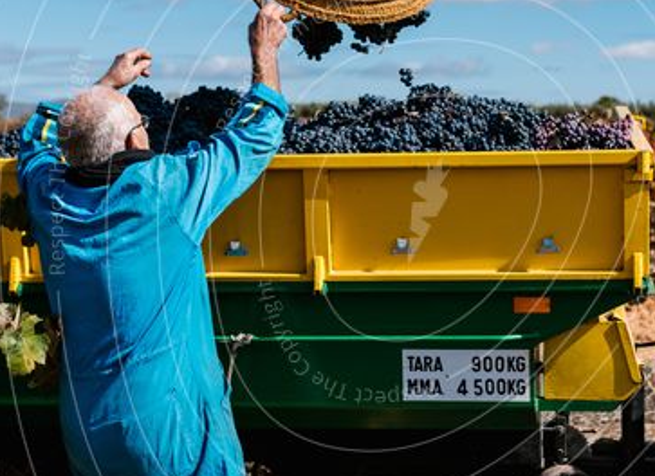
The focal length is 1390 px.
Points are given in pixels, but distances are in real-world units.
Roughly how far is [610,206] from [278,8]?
50.4 inches

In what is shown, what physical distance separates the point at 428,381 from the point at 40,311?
53.4 inches

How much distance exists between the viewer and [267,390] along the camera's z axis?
4.78 metres

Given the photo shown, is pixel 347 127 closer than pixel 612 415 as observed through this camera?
Yes

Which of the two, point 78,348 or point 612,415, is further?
point 612,415

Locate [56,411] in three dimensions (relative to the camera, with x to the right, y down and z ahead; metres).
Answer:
(-0.95, 0.61, 4.96)

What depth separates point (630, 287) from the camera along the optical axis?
4.55 meters

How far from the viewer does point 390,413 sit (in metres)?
4.78

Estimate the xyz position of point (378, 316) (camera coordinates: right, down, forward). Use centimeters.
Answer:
(17, 27, 471)

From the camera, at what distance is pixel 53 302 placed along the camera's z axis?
4.52 metres

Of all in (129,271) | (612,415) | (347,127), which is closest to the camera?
(129,271)

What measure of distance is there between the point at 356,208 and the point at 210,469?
1.00 m

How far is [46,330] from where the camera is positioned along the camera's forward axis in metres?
4.71

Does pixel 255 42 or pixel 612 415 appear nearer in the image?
pixel 255 42

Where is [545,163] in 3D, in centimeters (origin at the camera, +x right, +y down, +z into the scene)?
(72, -25, 454)

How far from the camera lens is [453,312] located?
4662 mm

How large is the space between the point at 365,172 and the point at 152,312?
0.90 metres

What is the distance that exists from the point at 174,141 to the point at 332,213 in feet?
2.29

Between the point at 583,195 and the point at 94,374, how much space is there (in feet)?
5.48

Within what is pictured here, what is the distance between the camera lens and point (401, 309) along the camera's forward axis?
470 cm

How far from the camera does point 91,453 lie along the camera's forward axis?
4341mm

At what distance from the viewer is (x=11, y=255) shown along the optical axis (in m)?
4.85

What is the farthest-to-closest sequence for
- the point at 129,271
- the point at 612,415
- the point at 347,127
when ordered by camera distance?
the point at 612,415 > the point at 347,127 > the point at 129,271
